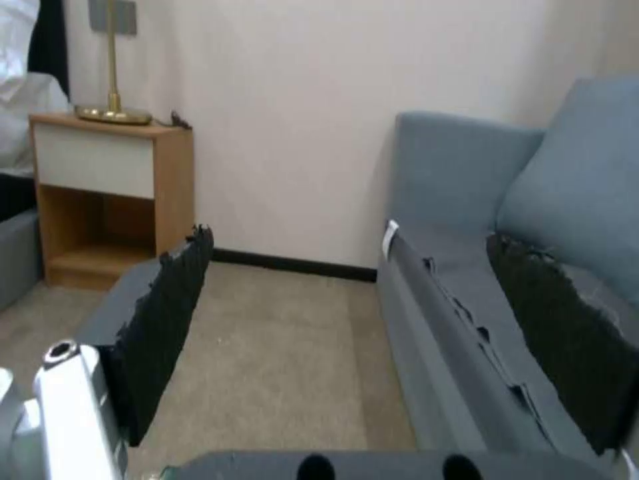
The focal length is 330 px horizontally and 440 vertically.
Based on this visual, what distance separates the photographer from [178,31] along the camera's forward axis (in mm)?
1262

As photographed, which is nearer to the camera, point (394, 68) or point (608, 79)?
point (608, 79)

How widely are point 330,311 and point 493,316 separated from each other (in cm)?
70.7

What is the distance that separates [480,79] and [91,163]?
4.683 feet

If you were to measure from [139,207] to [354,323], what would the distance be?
96.6cm

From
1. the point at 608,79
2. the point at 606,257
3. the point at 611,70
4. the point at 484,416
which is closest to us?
the point at 484,416

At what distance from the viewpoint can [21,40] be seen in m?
1.082

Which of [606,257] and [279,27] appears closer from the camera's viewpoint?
[606,257]

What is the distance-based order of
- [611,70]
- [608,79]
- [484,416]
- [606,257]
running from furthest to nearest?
[611,70] → [608,79] → [606,257] → [484,416]

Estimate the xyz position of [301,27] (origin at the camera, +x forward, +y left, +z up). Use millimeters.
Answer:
(1254, 71, 623)

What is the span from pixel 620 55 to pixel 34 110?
208.5cm

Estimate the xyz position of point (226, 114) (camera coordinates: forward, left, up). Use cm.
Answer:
(132.5, 38.4, 38.9)

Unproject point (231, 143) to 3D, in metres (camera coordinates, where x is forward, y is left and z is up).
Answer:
(1.349, 0.371, 0.303)

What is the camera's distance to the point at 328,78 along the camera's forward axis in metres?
1.293

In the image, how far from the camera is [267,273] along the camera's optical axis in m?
1.418

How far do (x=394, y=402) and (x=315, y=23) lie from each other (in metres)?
1.056

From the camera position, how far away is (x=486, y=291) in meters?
0.676

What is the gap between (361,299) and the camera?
1332mm

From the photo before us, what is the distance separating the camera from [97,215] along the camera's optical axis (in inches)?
52.08

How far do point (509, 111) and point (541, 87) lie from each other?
0.135 meters

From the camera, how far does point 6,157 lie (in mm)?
979

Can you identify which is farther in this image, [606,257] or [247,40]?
[247,40]

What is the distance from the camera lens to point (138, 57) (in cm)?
128.4
